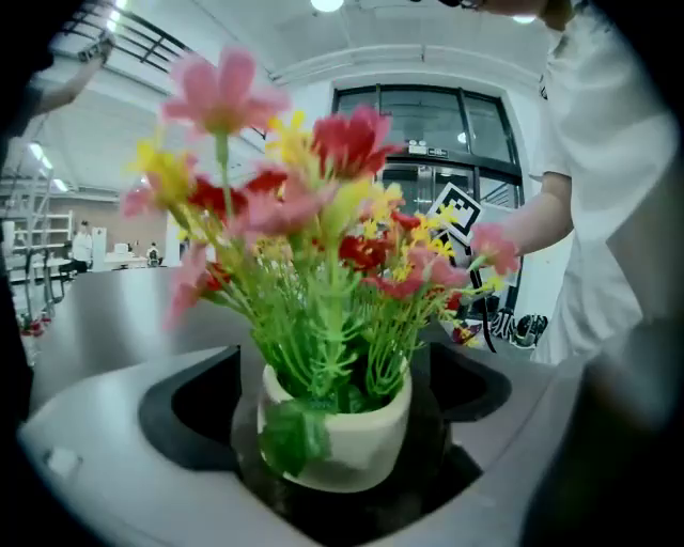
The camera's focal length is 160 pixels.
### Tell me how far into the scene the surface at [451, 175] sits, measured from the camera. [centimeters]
207.4

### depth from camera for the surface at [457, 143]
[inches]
78.1

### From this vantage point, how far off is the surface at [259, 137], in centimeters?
217.3

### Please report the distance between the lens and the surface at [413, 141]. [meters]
2.068

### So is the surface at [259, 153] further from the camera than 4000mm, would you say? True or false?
False.

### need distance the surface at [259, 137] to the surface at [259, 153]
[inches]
11.8

